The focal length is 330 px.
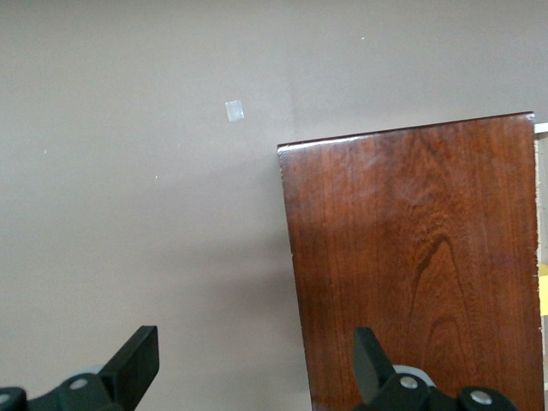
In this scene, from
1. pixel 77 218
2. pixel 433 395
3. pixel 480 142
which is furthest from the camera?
pixel 77 218

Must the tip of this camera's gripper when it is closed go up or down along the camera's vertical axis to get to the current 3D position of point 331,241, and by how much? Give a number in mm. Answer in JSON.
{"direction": "up", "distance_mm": 30}

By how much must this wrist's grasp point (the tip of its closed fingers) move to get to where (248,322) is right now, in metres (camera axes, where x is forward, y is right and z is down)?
(0.405, -0.038, 0.132)

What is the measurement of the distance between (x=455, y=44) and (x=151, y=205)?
547mm

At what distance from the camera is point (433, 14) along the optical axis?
0.508m

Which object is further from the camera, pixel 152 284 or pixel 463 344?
pixel 152 284

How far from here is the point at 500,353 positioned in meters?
0.354

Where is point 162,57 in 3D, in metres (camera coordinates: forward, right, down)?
(0.516, -0.179, -0.237)

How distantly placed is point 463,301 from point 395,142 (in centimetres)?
18.3

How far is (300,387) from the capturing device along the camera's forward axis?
58.5 centimetres

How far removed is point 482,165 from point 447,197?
4.6 centimetres

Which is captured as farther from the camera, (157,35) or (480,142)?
(157,35)

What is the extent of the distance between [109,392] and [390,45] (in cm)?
56.3

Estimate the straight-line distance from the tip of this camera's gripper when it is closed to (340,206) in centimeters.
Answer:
19.7

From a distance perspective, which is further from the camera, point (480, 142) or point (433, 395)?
point (480, 142)

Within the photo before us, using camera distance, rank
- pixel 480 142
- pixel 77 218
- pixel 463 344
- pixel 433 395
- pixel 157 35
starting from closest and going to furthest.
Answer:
pixel 433 395 < pixel 480 142 < pixel 463 344 < pixel 157 35 < pixel 77 218

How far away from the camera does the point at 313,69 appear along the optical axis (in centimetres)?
51.8

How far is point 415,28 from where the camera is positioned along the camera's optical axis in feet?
1.674

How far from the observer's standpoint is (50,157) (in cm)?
53.5

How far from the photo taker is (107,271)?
558 millimetres

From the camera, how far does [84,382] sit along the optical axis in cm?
10.6

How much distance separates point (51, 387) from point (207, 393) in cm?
27.6

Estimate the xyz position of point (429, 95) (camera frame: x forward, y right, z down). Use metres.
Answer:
(0.523, 0.242, -0.180)

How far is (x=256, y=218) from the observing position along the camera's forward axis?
54.7 centimetres

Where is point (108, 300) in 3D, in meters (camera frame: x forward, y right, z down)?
(0.564, -0.288, 0.156)

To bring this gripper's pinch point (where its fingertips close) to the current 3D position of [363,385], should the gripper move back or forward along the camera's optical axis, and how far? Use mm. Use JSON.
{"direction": "back", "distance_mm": 35}
